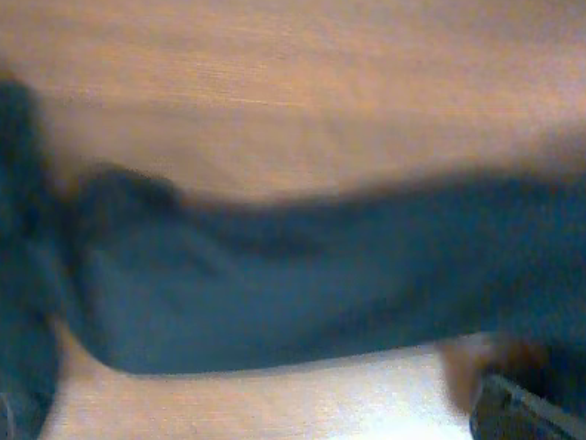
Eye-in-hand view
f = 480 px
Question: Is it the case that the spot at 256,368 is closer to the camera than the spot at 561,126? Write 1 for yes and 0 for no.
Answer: 1

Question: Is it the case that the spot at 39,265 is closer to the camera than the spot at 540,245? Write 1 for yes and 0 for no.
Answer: 1

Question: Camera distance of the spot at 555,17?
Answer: 39.7 centimeters

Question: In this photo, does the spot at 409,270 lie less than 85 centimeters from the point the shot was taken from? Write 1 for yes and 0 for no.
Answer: 1

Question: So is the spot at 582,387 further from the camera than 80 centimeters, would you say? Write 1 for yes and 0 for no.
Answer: 0

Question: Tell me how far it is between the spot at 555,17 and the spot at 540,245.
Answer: 17.8 centimeters

